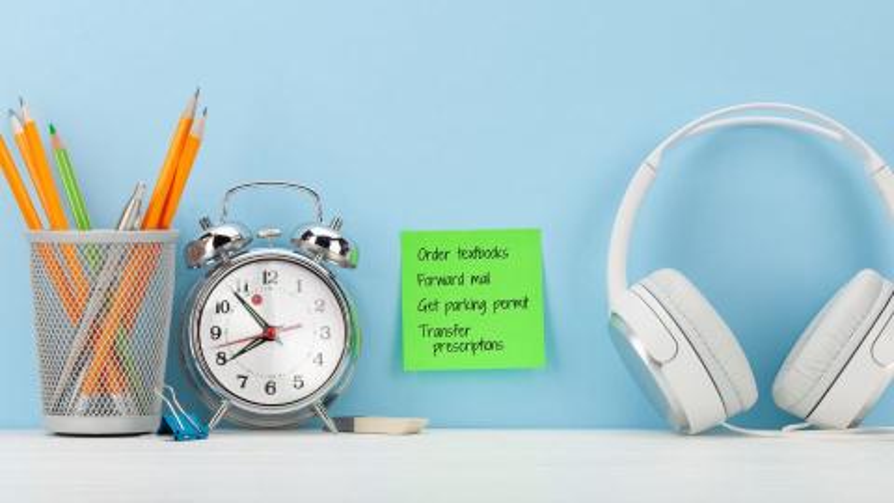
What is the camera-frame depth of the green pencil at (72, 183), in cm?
116.0
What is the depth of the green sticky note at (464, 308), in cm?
116.5
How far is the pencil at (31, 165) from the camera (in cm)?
115.2
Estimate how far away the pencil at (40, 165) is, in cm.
114.6
